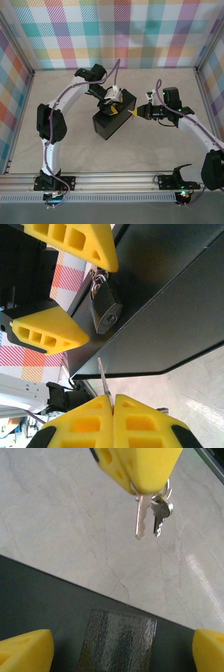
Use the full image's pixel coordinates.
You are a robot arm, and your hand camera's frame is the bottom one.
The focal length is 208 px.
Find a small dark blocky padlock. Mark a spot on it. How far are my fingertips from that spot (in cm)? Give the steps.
Where the fingertips would meet: pixel (123, 640), depth ≈ 9.3 cm
Small dark blocky padlock: pixel (118, 638), depth ≈ 9.2 cm
Ahead = object depth − fingertip depth = 9.2 − 9.3 = -0.1 cm
Right of the fingertips ≈ -0.2 cm
Down from the fingertips ≈ -0.1 cm
Straight-line distance = √(ahead² + right² + down²) = √((-0.1)² + (-0.2)² + (-0.1)²) = 0.2 cm
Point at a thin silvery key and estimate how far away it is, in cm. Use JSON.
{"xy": [140, 519], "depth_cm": 10.7}
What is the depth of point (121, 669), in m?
0.087
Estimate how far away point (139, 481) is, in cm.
10.2
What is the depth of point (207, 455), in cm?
40.4
